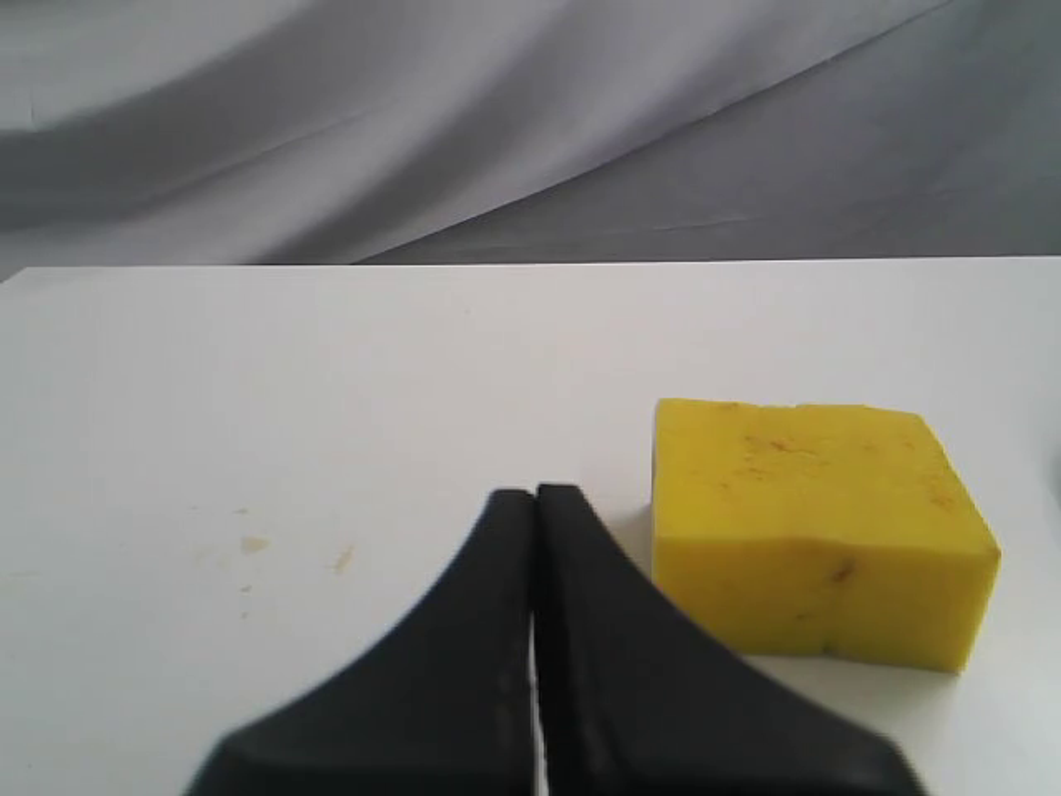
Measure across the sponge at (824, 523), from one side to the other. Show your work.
True size ≈ 11.0 cm
Edge pixels: (812, 653), (836, 406)
Apparent size = √((836 - 812)² + (653 - 406)²) = 248 px
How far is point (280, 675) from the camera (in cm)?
33.7
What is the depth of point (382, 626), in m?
0.36
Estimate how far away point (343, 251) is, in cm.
117.2
